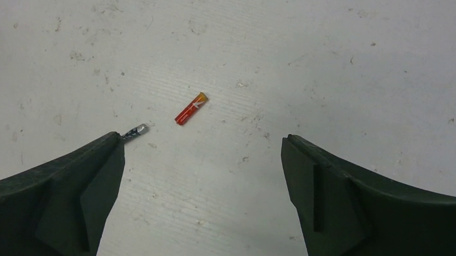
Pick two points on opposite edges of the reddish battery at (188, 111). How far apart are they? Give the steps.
Real size ≈ 4.3 cm
Edge pixels: (177, 123), (205, 95)
Apparent size = sqrt((205 - 177)^2 + (123 - 95)^2) = 40 px
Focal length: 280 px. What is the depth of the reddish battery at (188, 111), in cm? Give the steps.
Distance = focal length * real size / apparent size = 280 * 4.3 / 40 = 30.1 cm
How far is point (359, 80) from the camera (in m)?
0.296
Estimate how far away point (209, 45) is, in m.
0.324
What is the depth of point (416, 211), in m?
0.055
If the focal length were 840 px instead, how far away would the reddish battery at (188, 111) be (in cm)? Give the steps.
Distance = focal length * real size / apparent size = 840 * 4.3 / 40 = 90.3 cm
